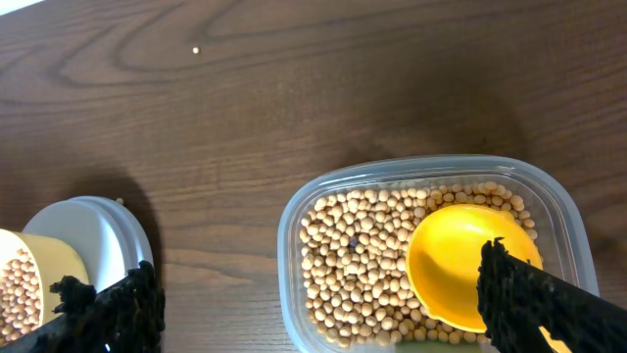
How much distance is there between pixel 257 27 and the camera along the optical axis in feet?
1.001

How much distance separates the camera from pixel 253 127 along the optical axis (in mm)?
291

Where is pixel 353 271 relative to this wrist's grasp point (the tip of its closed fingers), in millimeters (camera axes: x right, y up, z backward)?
(27, -25, -102)

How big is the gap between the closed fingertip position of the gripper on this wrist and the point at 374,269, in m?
0.112

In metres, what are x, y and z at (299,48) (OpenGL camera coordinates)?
(-0.010, 0.115, -0.290)

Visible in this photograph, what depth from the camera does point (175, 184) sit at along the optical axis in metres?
0.304

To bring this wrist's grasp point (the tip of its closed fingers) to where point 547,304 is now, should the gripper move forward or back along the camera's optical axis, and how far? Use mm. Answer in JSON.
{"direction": "back", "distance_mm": 27}

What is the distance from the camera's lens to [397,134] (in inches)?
10.03

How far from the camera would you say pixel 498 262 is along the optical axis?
0.279ft

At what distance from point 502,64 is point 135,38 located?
360 mm

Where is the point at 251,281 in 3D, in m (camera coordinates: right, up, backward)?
(-0.050, -0.091, -0.271)

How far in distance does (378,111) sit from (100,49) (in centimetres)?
32.3

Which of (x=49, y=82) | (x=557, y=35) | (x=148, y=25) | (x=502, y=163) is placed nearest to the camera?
(x=502, y=163)

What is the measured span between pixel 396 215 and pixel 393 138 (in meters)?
0.077

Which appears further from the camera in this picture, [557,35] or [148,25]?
[148,25]

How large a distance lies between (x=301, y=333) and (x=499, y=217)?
5.04 inches

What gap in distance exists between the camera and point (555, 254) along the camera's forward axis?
16.3cm

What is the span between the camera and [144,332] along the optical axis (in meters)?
0.088

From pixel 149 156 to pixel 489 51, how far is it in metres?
0.319

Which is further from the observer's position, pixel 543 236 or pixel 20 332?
pixel 20 332

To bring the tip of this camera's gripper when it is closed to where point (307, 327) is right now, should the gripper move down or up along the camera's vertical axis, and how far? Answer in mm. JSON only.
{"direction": "down", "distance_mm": 56}

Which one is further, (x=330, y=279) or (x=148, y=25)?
(x=148, y=25)

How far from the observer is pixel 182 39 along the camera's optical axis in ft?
1.075

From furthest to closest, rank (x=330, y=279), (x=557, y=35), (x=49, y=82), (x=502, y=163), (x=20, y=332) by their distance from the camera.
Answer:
(x=49, y=82) → (x=20, y=332) → (x=557, y=35) → (x=330, y=279) → (x=502, y=163)

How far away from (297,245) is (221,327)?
0.133m

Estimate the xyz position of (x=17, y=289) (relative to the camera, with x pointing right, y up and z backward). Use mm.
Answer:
(-256, -100, -275)

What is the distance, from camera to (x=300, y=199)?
0.635 ft
